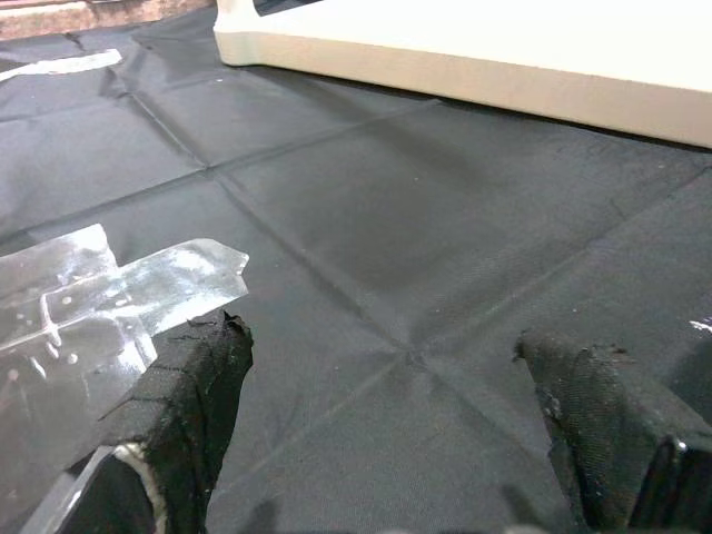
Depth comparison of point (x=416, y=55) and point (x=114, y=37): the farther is point (x=114, y=37).
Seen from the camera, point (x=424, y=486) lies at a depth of 5.1 inches.
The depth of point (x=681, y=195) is 9.6 inches.
